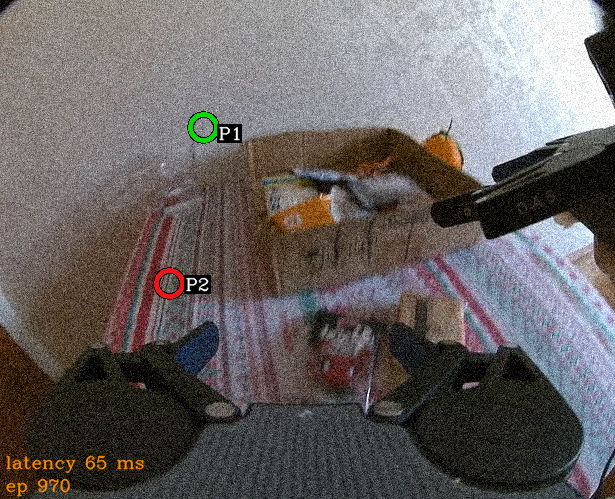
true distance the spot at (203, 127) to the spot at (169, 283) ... 25 cm
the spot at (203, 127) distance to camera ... 39 cm
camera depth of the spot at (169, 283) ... 28 cm
